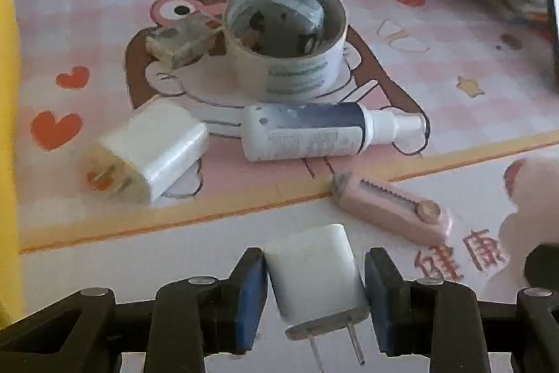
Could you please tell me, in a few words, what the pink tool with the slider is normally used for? Cutting things
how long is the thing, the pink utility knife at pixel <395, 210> 75mm
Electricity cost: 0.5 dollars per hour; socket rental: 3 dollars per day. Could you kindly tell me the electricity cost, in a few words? 0.5 dollars per hour
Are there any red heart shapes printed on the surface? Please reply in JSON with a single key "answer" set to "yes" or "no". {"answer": "yes"}
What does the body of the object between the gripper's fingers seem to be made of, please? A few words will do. White plastic
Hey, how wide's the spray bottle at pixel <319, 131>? 32mm
